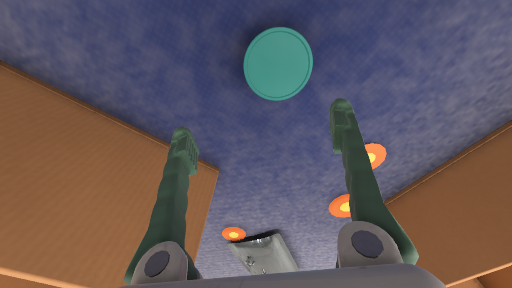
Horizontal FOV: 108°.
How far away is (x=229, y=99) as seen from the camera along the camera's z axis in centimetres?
40.4

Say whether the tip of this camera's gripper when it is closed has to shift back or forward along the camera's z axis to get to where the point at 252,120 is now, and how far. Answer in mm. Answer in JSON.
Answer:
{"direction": "forward", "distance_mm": 254}

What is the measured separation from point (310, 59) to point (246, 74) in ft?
0.350

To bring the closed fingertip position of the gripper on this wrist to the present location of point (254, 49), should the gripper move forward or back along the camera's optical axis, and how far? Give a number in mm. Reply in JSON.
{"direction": "forward", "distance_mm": 122}

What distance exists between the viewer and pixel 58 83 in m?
0.390

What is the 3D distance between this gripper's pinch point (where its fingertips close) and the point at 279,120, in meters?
0.261

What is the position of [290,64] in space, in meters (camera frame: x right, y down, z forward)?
(0.057, -0.131, 0.309)

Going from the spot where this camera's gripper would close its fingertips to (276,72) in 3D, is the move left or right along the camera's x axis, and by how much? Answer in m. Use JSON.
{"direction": "right", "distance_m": 0.031}

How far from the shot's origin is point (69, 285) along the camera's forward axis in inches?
8.52

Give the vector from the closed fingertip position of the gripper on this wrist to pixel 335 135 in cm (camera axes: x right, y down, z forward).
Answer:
(5.4, 0.9, -4.1)

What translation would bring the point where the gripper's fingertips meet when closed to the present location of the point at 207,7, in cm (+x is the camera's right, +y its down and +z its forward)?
(-8.5, -21.6, 14.1)

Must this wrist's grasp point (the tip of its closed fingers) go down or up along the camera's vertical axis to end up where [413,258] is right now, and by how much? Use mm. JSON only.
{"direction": "down", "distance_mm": 52}

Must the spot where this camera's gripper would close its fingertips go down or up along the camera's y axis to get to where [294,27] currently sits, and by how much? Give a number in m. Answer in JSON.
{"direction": "up", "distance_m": 0.190}

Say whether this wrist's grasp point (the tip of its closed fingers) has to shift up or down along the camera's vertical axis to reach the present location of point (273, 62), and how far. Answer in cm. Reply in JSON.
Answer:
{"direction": "up", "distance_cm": 11.9}

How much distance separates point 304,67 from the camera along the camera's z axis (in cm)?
31.2

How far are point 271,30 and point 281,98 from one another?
10.7 cm

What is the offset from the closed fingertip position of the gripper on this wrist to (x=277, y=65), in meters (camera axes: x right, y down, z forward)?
(0.032, -0.115, 0.134)

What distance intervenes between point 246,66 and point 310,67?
106 mm

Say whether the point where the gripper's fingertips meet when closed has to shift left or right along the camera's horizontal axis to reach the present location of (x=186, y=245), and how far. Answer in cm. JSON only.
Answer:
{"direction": "left", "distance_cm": 12.1}

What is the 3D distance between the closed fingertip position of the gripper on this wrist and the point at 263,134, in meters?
0.274
